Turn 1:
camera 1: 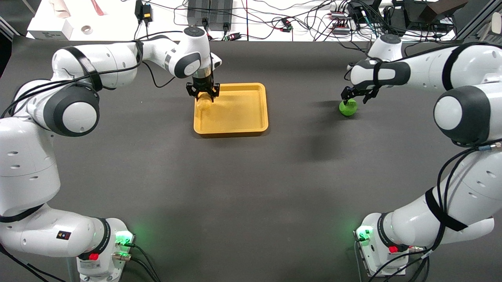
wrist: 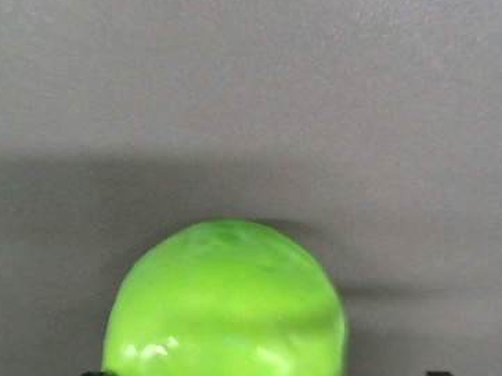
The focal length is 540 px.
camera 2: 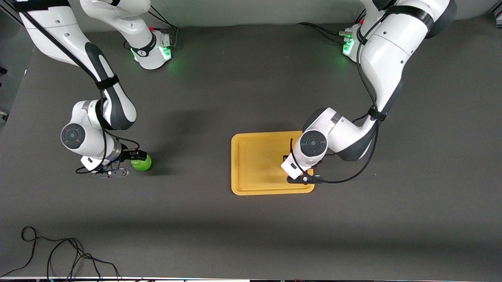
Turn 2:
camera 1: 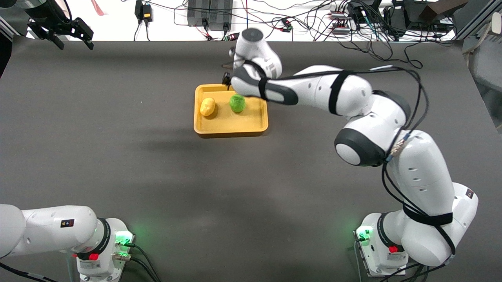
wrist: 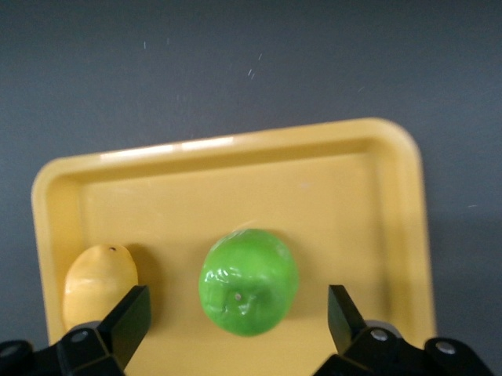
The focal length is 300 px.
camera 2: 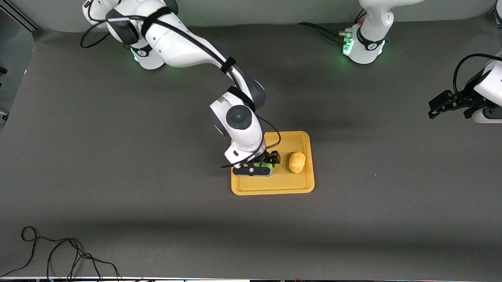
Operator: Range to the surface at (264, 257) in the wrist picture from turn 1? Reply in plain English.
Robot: Roughly 15.1 cm from the viewpoint.
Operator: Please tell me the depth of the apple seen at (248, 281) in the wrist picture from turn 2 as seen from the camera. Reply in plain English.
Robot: It's about 19.6 cm away.
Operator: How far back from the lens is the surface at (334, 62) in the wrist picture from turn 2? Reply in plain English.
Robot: The camera is 24.9 cm from the surface at (334, 62) in the wrist picture from turn 2.
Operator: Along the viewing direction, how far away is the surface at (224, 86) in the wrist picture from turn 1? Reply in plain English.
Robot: That's 18.8 cm.
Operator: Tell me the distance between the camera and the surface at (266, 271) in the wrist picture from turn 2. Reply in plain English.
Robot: It's roughly 20.0 cm from the lens.
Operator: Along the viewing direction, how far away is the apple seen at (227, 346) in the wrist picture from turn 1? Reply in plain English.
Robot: The apple seen at (227, 346) in the wrist picture from turn 1 sits about 13.5 cm away.
